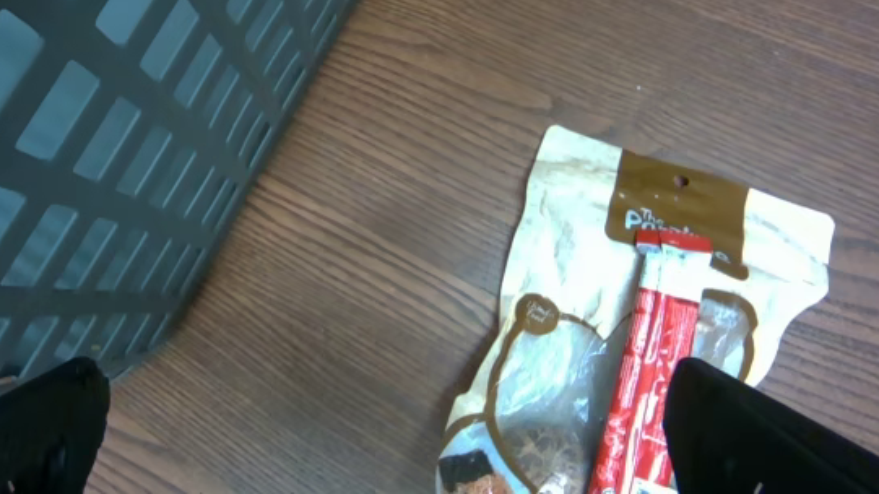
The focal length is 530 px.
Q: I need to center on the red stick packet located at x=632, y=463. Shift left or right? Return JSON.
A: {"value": "right"}
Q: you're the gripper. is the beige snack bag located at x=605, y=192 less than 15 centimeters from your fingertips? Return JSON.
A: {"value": false}
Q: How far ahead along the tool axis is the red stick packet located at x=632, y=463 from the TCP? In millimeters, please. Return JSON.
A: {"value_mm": 88}
